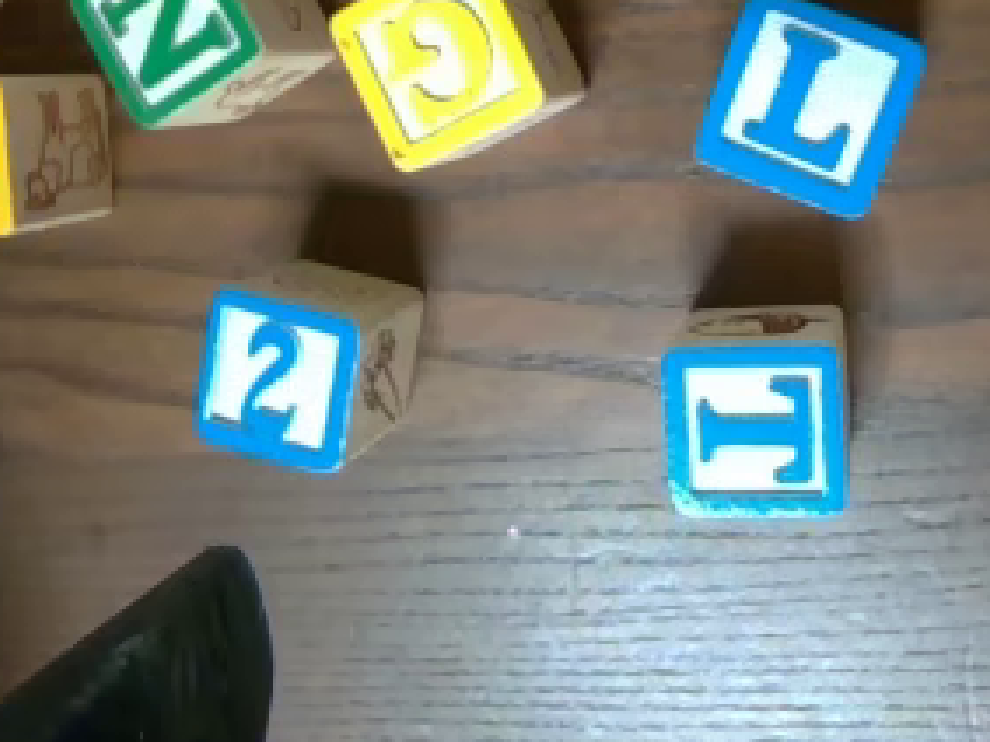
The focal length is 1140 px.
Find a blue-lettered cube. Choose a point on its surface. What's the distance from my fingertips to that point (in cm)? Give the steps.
Where the fingertips would meet: pixel (661, 624), depth ≈ 9.5 cm
Blue-lettered cube: pixel (820, 78), depth ≈ 18.2 cm
Forward = object depth - fingertip depth = 18.2 - 9.5 = 8.7 cm
Right of the fingertips ≈ 2.5 cm
Down from the fingertips ≈ -5.5 cm
Distance = sqrt(forward^2 + right^2 + down^2) = sqrt(8.7^2 + 2.5^2 + (-5.5)^2) = 10.6 cm
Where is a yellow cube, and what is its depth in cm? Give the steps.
Pixel: (453, 50)
Opposite edges: (365, 98), (548, 10)
Size in the image = sqrt((548 - 365)^2 + (98 - 10)^2) = 203 px
Physical size ≈ 3.6 cm
Distance = focal length * physical size / size in the image = 1140 * 3.6 / 203 = 20.2 cm
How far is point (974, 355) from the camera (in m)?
0.213
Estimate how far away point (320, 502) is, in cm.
24.2
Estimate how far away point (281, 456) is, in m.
0.208
